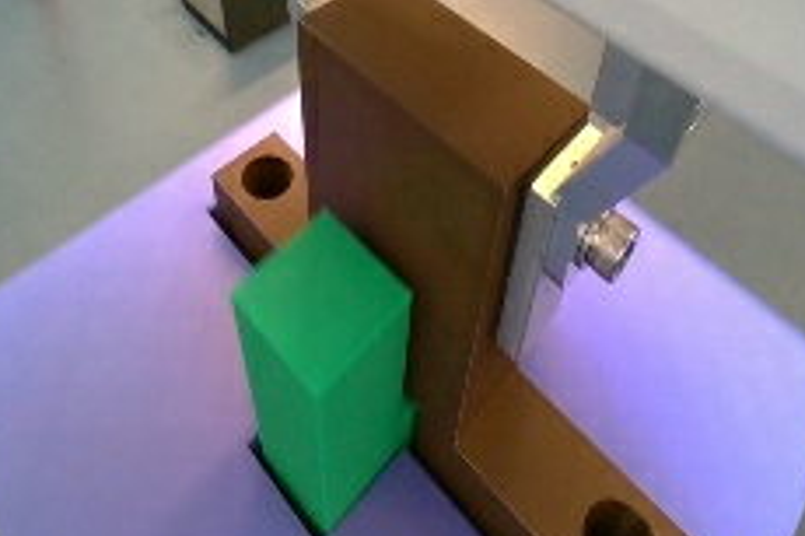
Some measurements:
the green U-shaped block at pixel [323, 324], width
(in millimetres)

40 millimetres

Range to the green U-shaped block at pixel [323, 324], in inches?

4.8 inches

